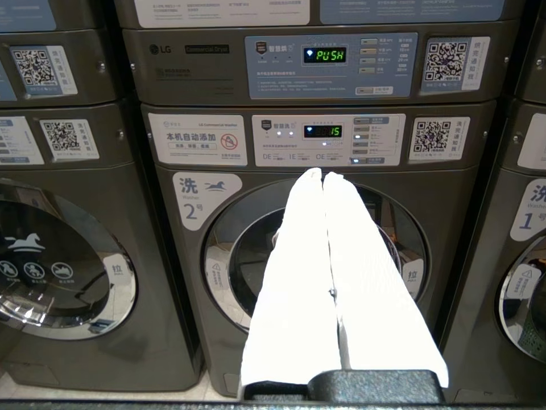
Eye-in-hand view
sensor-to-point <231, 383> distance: 117.2 cm
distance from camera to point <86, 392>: 124.5 cm
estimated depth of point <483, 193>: 77.1 cm
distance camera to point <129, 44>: 65.7 cm
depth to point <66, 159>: 79.4 cm
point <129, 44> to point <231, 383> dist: 99.1 cm
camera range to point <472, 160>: 70.9 cm
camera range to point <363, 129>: 67.8 cm
